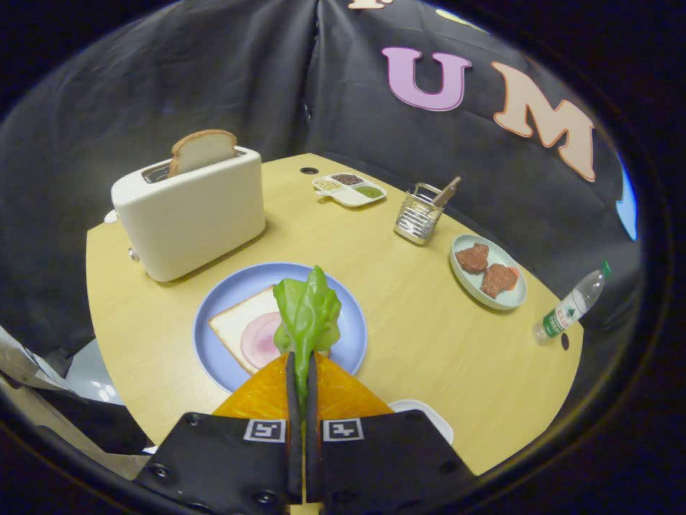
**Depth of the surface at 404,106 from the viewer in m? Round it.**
0.63 meters.

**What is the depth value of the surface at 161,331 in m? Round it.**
0.23 meters.

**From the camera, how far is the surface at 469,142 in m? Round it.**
0.57 meters.

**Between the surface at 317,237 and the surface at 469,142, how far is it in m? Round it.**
0.60 meters.

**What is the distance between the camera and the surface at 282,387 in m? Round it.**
0.09 meters.

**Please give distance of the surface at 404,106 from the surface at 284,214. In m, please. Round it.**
0.62 meters.

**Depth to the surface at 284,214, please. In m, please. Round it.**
0.47 meters.

